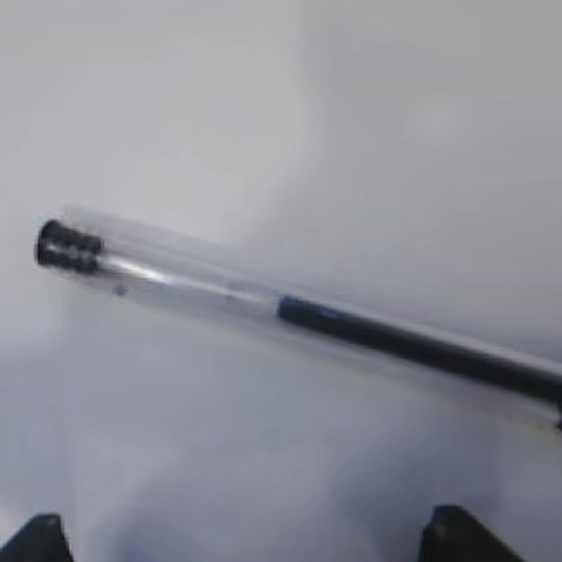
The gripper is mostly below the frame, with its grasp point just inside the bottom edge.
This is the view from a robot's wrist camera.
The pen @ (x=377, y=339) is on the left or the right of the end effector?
Looks like right.
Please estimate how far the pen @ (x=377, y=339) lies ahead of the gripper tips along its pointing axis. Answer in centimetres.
Roughly 1.5 centimetres.
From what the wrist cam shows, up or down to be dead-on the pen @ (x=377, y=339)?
Looks like up.
